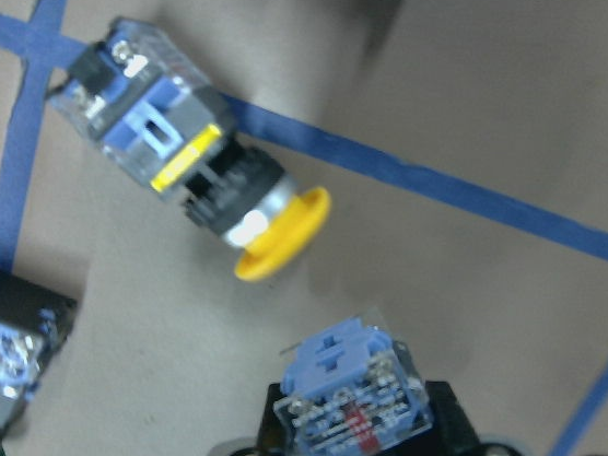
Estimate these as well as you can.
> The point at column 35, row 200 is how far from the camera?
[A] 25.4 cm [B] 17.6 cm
B
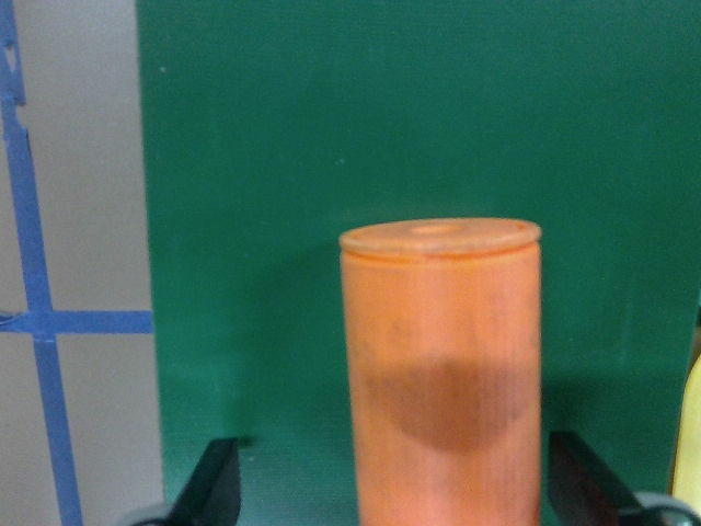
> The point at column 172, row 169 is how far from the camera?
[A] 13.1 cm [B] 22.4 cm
A
